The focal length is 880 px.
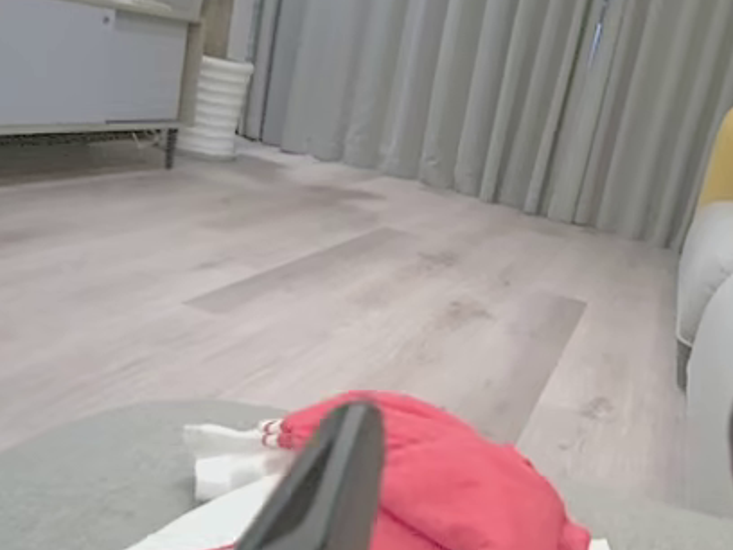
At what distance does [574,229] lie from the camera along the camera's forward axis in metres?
3.539

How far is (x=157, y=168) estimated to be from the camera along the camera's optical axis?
303.5cm

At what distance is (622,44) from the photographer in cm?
351.7

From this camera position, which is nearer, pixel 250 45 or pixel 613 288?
pixel 613 288

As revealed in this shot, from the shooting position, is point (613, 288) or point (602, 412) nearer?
point (602, 412)

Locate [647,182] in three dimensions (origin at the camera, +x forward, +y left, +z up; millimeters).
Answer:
(3554, -1161, 390)

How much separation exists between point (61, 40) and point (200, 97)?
83.5 cm

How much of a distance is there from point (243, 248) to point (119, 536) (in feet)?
6.244

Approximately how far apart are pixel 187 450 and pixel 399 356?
1.261 metres

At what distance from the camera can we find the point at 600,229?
3.644 m

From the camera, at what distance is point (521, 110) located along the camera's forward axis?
368.7 cm

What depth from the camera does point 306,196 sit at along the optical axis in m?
3.052

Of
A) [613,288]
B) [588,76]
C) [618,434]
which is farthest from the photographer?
[588,76]

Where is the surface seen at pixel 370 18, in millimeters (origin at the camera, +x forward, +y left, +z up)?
(3830, -37, 1057)

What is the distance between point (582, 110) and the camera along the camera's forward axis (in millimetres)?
3604

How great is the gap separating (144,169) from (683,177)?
2.039 meters

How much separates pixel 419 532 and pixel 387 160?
11.921ft

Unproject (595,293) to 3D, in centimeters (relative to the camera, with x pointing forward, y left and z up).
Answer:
(249.8, -66.4, -5.3)

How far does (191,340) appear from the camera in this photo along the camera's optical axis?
1621 millimetres

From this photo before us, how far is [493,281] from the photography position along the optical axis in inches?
96.14

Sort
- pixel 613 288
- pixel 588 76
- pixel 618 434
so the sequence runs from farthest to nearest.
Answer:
pixel 588 76 > pixel 613 288 > pixel 618 434

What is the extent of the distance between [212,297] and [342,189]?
59.84 inches
